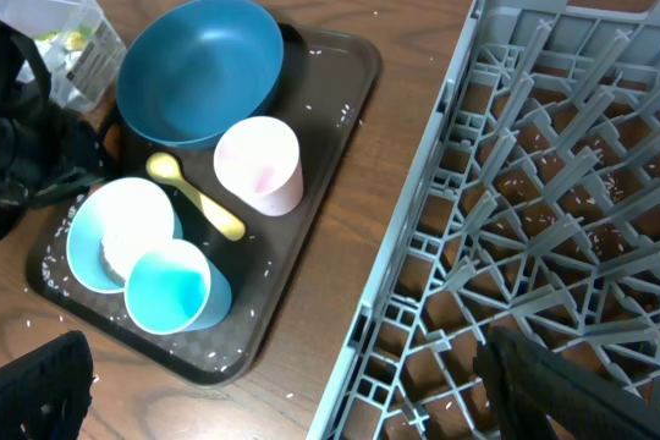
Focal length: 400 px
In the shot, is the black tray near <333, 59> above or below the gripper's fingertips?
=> above
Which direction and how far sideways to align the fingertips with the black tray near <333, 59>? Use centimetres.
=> 6.1 to the right
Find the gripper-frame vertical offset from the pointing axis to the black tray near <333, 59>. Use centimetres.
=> 4.8 up
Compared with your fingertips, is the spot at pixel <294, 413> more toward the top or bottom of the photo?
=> bottom
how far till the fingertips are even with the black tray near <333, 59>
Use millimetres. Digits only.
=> 427
